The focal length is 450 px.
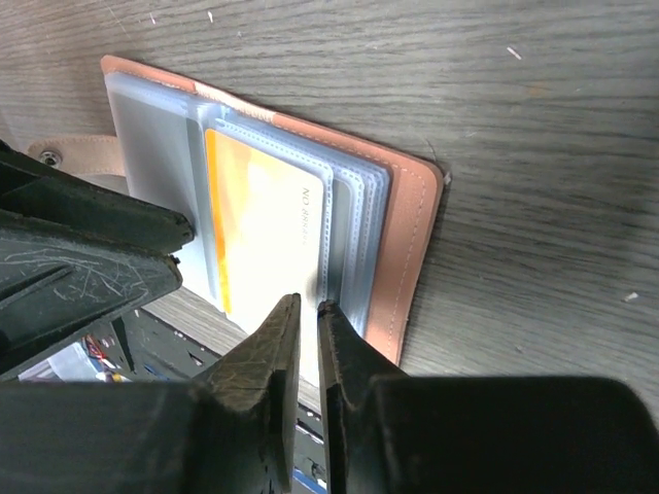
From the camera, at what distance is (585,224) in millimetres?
99

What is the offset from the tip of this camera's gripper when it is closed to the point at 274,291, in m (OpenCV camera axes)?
(-0.014, -0.003, 0.019)

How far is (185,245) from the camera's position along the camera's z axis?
199mm

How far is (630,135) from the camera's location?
8.7 centimetres

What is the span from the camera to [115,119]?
198 millimetres

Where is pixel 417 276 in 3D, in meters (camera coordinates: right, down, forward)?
(0.026, 0.009, 0.131)

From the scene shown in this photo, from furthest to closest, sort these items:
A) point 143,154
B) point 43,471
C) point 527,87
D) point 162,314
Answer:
point 162,314
point 143,154
point 527,87
point 43,471

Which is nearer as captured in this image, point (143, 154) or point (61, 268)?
point (61, 268)

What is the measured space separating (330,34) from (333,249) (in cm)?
6.1

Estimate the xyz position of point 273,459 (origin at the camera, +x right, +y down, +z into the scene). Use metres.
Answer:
(-0.009, 0.036, 0.073)

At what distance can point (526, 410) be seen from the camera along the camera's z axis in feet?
0.11

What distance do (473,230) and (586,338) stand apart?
38mm

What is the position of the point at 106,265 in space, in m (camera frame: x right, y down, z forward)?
(-0.076, 0.006, 0.149)

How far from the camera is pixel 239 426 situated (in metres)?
0.04

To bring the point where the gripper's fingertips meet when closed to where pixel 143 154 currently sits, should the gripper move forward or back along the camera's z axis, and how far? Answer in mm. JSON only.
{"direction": "forward", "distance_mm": 45}

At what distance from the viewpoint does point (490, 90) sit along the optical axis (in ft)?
0.33

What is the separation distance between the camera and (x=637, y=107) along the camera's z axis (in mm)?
84

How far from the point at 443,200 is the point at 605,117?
4.1cm

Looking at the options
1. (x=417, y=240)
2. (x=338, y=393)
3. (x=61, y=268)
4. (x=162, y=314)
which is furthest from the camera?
(x=162, y=314)

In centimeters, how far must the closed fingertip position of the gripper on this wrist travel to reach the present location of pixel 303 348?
3.4

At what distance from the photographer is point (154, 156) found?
188 mm

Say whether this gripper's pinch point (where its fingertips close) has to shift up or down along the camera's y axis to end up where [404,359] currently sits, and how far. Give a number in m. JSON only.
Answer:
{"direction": "down", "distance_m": 0.020}

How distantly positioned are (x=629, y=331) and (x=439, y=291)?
48mm

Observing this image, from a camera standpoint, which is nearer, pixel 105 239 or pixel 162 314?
pixel 105 239

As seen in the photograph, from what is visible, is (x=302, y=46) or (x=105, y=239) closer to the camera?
(x=302, y=46)

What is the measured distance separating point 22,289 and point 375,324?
0.12 meters

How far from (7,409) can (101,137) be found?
0.22 m
